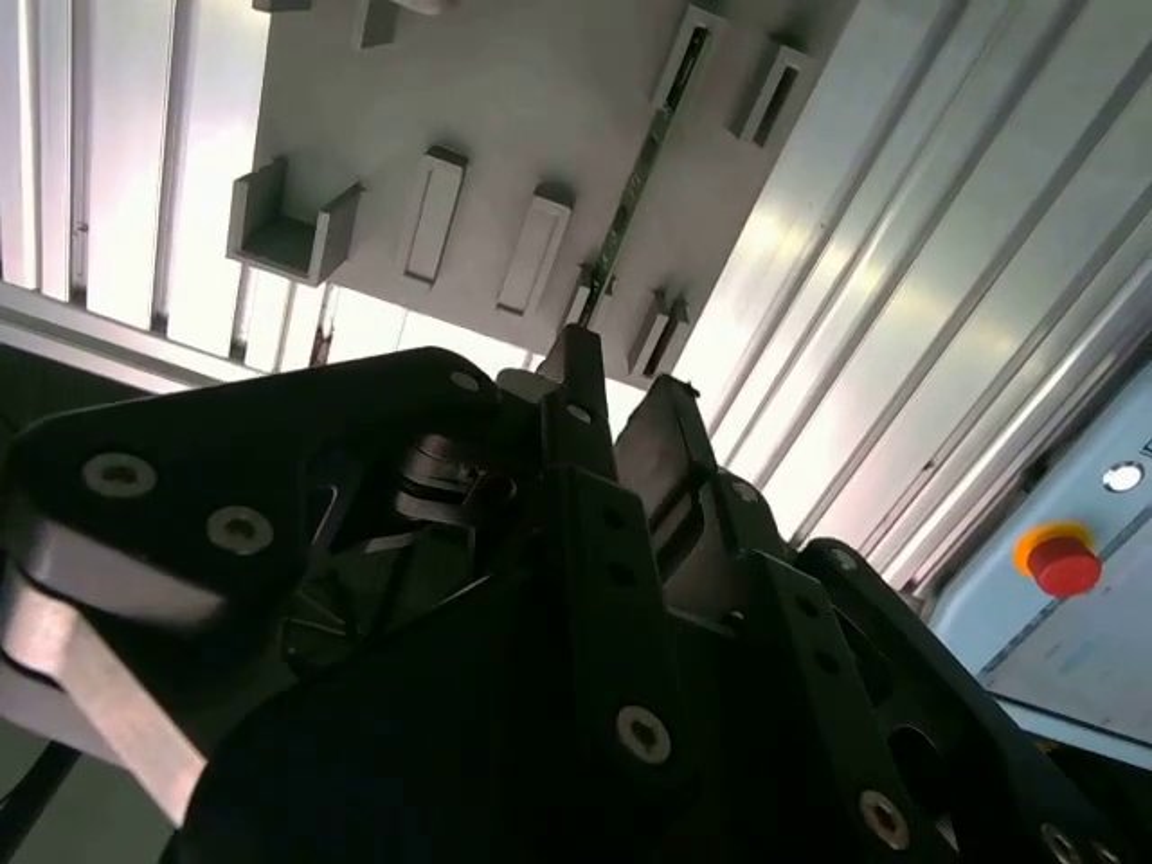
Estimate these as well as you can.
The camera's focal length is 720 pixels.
Seen from the camera, does reaching the grey slotted holder block at 274,242 from its left put the hand between the red stop button at 1066,567 and the grey slotted holder block at 274,242?
Options: yes | no
no
Is it wrong to say that the red stop button at 1066,567 sits left of the grey slotted holder block at 274,242 from the camera's point of view?
Options: no | yes
yes
